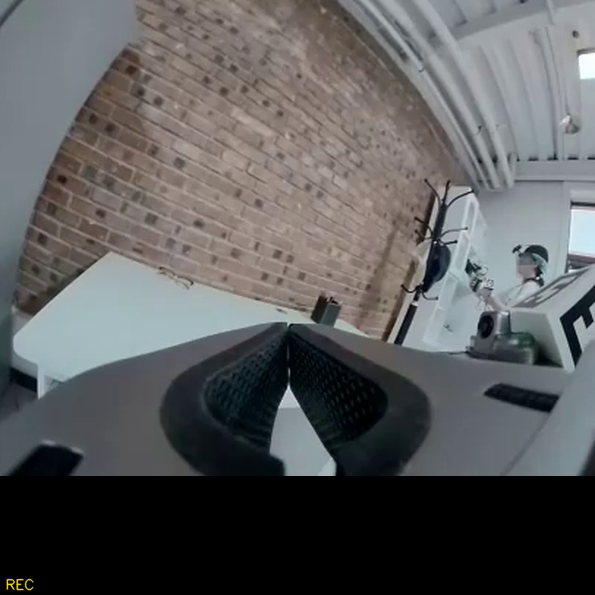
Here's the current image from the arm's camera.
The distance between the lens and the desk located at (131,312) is forty-three centimetres.
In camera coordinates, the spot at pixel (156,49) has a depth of fifty-eight centimetres.
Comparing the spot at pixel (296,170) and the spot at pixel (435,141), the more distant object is the spot at pixel (435,141).
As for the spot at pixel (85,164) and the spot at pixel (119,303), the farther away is the spot at pixel (85,164).
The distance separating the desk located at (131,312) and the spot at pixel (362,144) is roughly one hundred thirty-two centimetres.
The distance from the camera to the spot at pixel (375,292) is one hundred fifty centimetres.
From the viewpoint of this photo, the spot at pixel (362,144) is one hundred twenty-one centimetres away.
